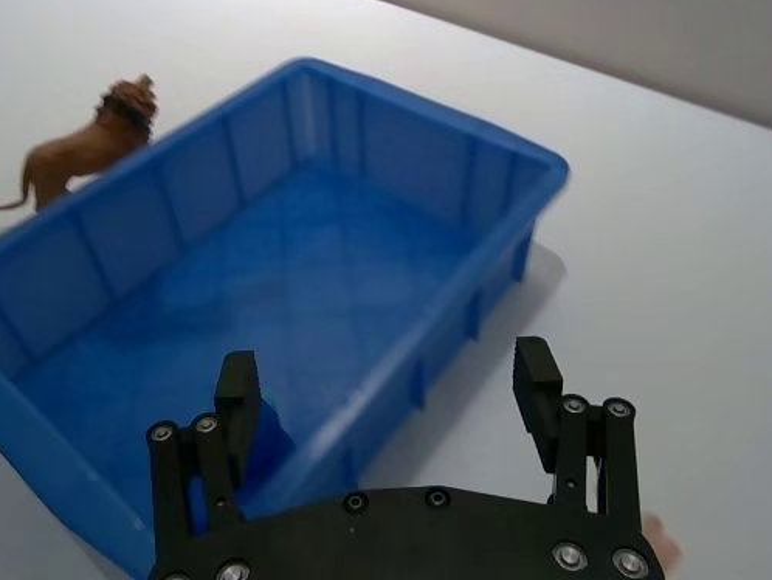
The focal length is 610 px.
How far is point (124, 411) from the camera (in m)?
0.276
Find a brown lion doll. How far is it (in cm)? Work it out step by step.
Pixel: (76, 157)
Edge pixels: (11, 208), (154, 95)
Size in pixels = √((154 − 11)² + (208 − 95)²) = 182 px
Actual size ≈ 10.7 cm
Depth = focal length × actual size ÷ size in pixels = 610 × 10.7 ÷ 182 = 35.9 cm
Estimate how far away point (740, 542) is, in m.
0.235
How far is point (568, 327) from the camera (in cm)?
31.0
